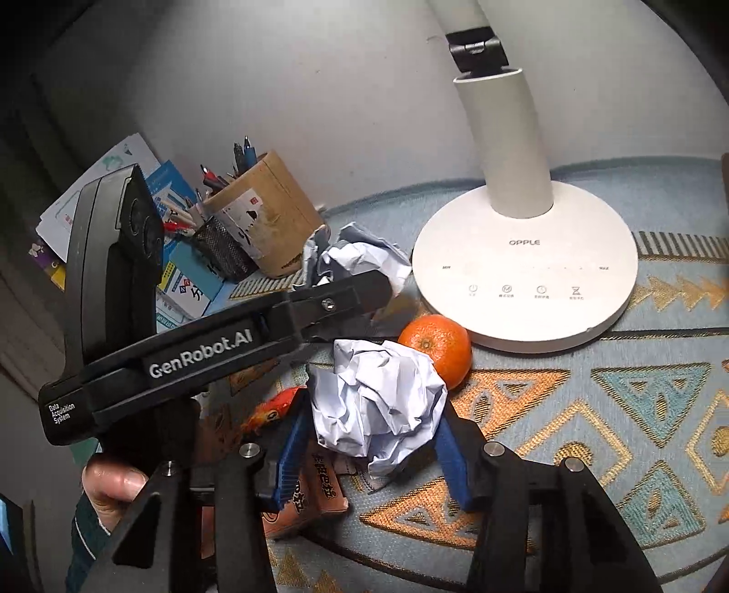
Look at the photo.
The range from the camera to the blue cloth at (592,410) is 95mm.
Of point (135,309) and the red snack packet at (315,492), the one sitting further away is the red snack packet at (315,492).
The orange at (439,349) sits 124mm from the camera.
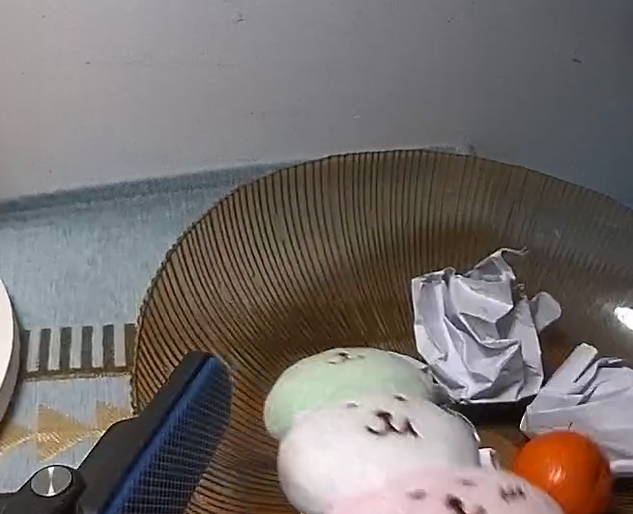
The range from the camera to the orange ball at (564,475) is 171mm.
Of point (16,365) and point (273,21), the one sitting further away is point (273,21).
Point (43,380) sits 239mm from the camera.
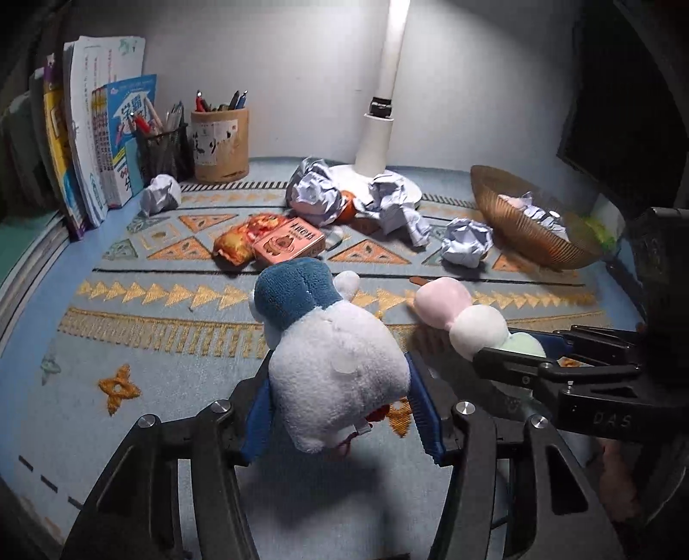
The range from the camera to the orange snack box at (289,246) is 229mm.
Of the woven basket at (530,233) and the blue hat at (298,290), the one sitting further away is the woven basket.
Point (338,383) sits 84mm from the camera.
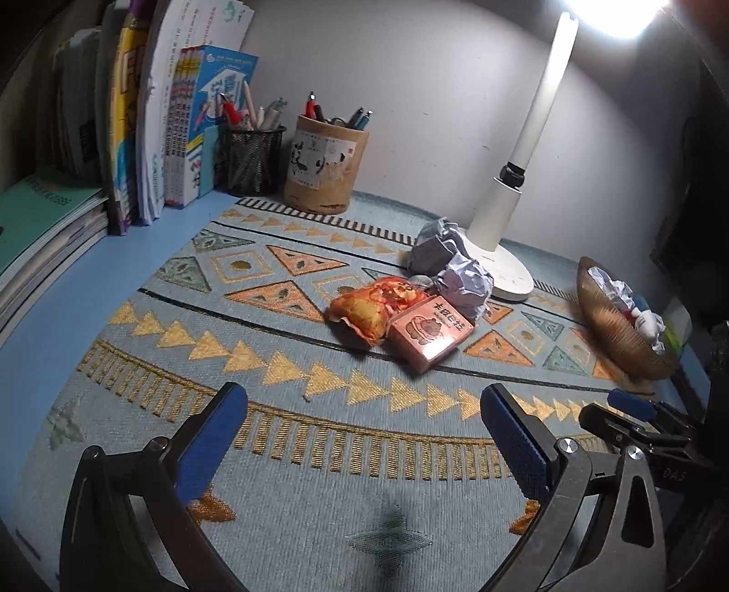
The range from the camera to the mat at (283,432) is 138mm.
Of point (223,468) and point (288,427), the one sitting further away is point (288,427).
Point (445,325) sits 203mm from the camera.
